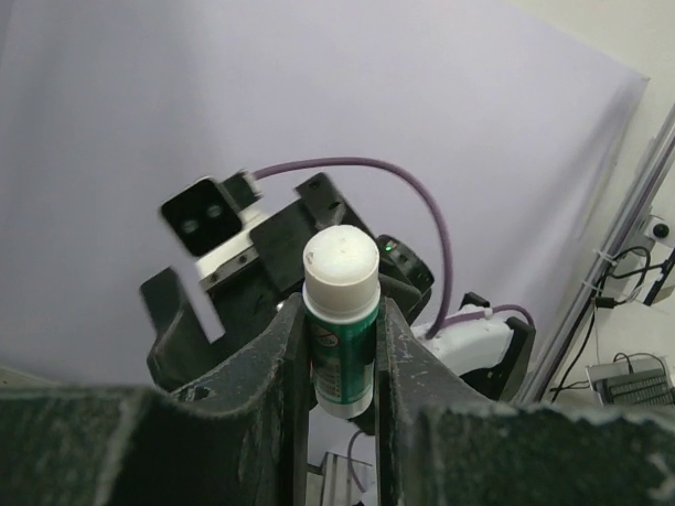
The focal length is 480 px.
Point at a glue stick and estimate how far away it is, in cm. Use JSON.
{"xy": [341, 251], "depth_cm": 10.7}
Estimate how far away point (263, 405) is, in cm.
7.1
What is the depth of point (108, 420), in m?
0.033
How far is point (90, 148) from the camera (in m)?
0.773
